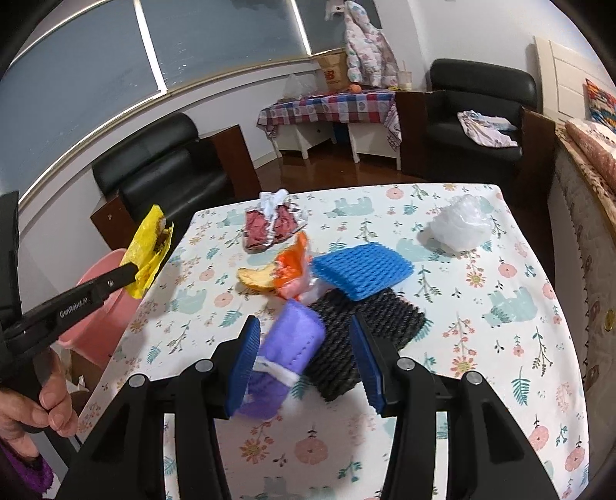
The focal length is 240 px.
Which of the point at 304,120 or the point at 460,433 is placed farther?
the point at 304,120

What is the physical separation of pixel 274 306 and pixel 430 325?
5.75 inches

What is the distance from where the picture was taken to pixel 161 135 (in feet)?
4.03

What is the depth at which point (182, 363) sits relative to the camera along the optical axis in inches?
7.86

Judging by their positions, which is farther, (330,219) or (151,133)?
(151,133)

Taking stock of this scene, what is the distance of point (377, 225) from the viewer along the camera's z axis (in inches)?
11.00

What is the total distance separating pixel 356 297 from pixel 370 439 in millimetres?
101

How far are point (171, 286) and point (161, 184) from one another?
1.33 meters

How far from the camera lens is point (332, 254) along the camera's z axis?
0.642 feet

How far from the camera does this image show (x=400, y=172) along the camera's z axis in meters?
1.40

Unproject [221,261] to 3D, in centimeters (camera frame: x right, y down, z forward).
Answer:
(-11.3, 0.1, 30.4)

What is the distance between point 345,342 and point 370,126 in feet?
5.12

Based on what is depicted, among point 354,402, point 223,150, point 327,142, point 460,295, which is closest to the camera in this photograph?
point 354,402

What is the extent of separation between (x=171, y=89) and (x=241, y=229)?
1.79 metres

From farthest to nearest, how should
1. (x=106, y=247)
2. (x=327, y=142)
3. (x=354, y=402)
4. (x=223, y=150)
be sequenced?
(x=327, y=142), (x=106, y=247), (x=223, y=150), (x=354, y=402)

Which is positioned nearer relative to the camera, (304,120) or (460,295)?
(460,295)

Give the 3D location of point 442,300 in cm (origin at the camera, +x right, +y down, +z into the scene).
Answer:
(12.1, 3.6, 18.5)

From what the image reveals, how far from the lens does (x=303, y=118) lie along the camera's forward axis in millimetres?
1614

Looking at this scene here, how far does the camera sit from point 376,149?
146.3cm

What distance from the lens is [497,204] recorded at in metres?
0.24

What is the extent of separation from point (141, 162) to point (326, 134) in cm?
162.1

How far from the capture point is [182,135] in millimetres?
1314

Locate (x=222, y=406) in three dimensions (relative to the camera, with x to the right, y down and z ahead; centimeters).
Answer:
(-2.5, 4.3, 5.7)
